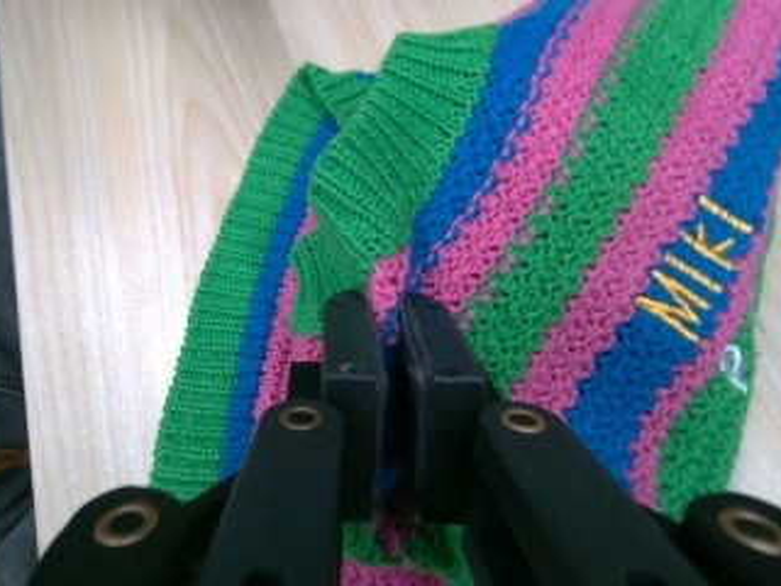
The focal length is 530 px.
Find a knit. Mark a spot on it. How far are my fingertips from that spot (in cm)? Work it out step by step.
Where the fingertips would meet: at (368, 323), depth ≈ 11.2 cm
Knit: at (525, 177), depth ≈ 10.3 cm
Forward = object depth − fingertip depth = 10.3 − 11.2 = -0.9 cm
Right of the fingertips ≈ 3.0 cm
Down from the fingertips ≈ -2.9 cm
Distance = √(forward² + right² + down²) = √((-0.9)² + 3.0² + (-2.9)²) = 4.3 cm
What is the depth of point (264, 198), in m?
0.162
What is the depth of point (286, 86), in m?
0.184
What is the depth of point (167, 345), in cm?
15.1
